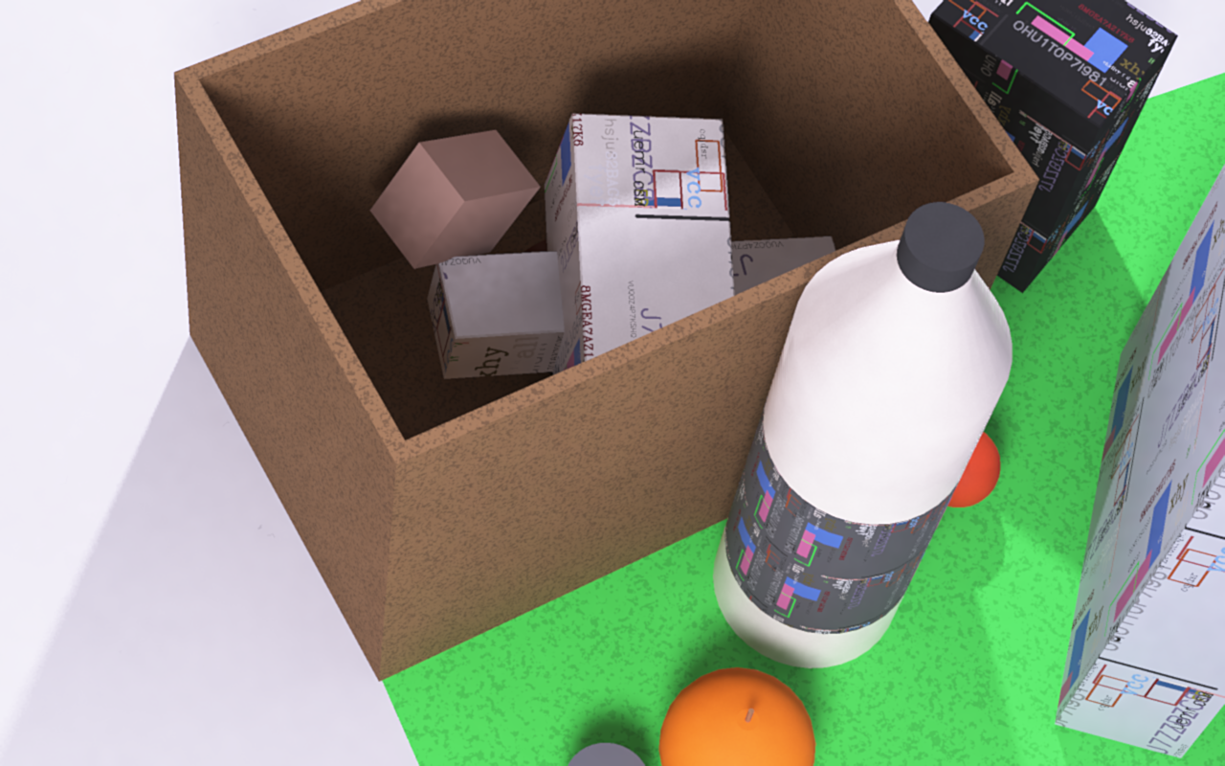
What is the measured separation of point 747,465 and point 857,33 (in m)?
0.201

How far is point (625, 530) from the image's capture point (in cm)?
125.3

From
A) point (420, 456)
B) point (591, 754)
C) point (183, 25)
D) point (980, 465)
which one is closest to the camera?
point (420, 456)

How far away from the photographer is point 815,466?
1.119 metres

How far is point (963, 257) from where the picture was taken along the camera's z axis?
3.359 feet

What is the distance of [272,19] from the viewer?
141.9 centimetres

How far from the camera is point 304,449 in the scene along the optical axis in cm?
119.8

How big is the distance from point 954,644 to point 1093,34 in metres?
0.290

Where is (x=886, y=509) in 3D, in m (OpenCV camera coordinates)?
(0.112, 0.052, 1.132)

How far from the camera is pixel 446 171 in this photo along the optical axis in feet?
3.995

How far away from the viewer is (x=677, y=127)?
1242mm

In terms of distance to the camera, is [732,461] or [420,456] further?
[732,461]

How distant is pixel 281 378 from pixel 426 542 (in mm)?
101

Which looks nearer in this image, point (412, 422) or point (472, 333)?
point (472, 333)

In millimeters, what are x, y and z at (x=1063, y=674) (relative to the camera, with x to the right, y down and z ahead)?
(210, 135, 1288)

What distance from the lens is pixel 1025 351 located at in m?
1.372

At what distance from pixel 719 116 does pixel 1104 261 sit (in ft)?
0.684
